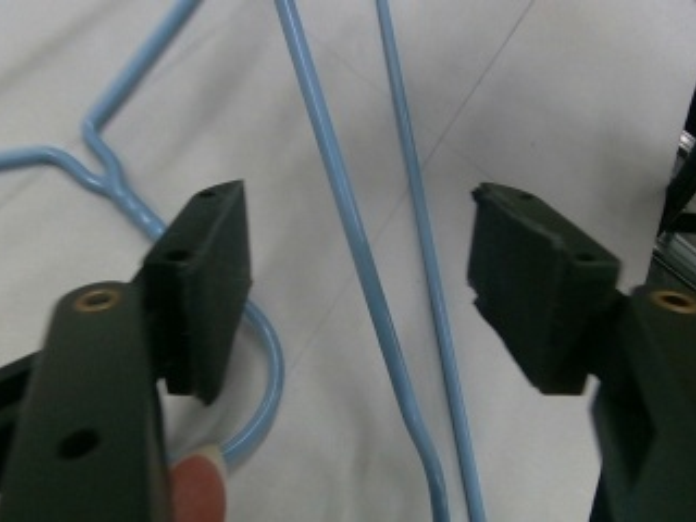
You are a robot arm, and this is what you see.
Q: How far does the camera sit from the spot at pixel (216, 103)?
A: About 0.158m from the camera.
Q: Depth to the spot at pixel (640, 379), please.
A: Somewhere near 0.067m.
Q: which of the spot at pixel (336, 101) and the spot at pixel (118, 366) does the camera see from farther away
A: It would be the spot at pixel (336, 101).
